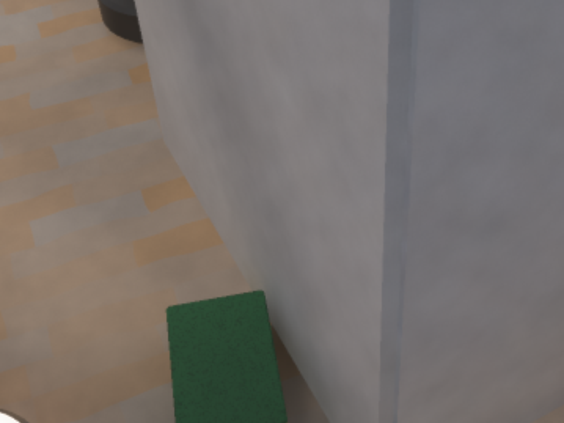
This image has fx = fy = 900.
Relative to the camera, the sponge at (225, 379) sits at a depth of fifty centimetres.
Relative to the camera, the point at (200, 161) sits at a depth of fifty-nine centimetres.
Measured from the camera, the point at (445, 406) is forty-four centimetres away.
